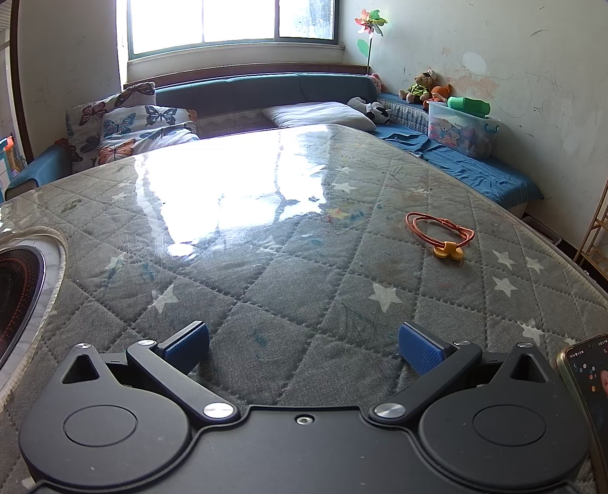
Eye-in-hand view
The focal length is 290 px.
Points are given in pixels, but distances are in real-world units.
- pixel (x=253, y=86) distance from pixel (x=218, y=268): 2.0 m
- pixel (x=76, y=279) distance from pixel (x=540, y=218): 2.2 m
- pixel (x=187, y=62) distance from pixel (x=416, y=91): 2.0 m
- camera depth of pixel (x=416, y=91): 2.1 m
